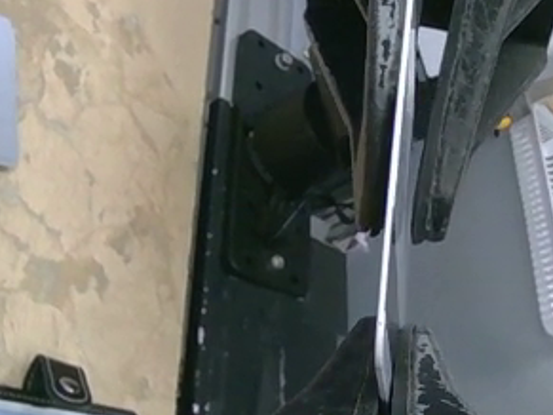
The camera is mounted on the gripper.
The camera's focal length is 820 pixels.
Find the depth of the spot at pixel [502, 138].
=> In this image, the depth of the spot at pixel [502, 138] is roughly 88.3 centimetres.
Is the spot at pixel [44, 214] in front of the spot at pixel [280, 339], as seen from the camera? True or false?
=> true
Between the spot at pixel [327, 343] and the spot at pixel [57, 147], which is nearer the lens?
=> Depth-wise, of the spot at pixel [57, 147] and the spot at pixel [327, 343], the nearer is the spot at pixel [57, 147].
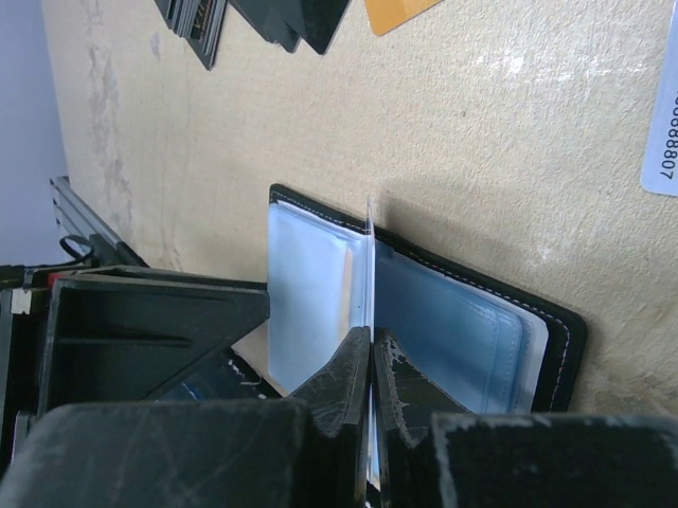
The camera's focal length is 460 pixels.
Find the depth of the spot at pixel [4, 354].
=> In this image, the depth of the spot at pixel [4, 354] is roughly 18.5 centimetres.
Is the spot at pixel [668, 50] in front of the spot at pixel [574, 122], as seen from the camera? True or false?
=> true
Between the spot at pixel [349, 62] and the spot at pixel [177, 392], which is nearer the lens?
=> Depth-wise, of the spot at pixel [177, 392] and the spot at pixel [349, 62], the nearer is the spot at pixel [349, 62].
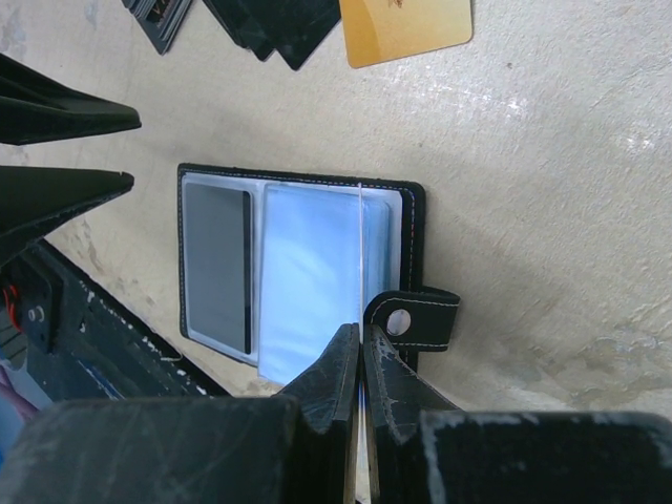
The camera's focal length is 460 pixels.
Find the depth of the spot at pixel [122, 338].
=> In this image, the depth of the spot at pixel [122, 338] is roughly 33.2 centimetres.
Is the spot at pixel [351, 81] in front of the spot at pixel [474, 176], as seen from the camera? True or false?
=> false
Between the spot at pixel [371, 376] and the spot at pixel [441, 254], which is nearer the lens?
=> Depth-wise, of the spot at pixel [441, 254] and the spot at pixel [371, 376], the nearer is the spot at pixel [371, 376].
